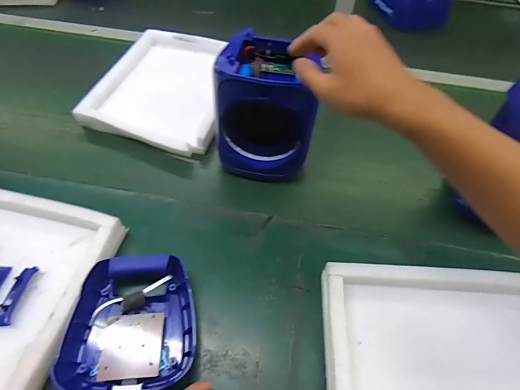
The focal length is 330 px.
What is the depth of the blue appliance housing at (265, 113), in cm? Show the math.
Edge pixels: (252, 29), (261, 180)
Actual size ≈ 27.7 cm
Size in pixels = √((261 - 252)² + (180 - 29)²) = 151 px
Depth = focal length · actual size / size in pixels = 330 · 27.7 / 151 = 60.5 cm
